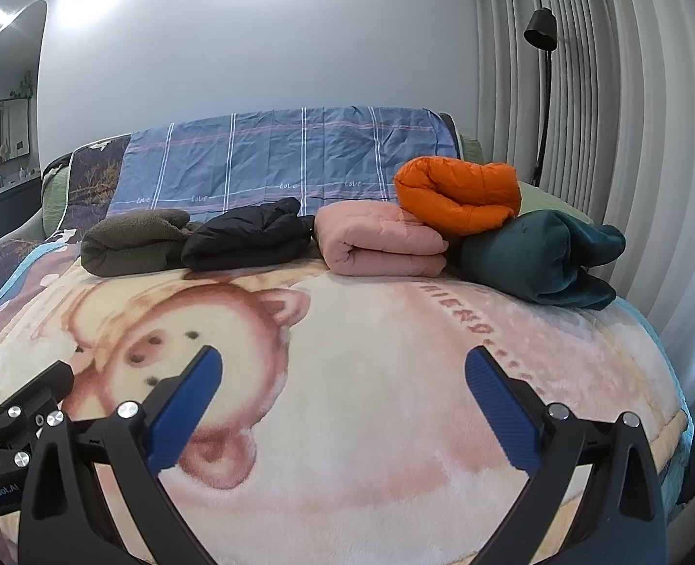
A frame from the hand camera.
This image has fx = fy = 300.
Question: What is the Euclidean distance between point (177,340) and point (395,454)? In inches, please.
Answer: ~11.3 in.

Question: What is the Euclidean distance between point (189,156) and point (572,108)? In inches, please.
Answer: ~59.9 in.

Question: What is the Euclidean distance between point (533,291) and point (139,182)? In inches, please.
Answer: ~52.9 in.

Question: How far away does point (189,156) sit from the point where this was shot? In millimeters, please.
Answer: ~1024 mm.

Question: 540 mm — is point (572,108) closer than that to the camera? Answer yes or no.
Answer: No.

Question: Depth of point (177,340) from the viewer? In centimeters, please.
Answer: ~33.1 cm.

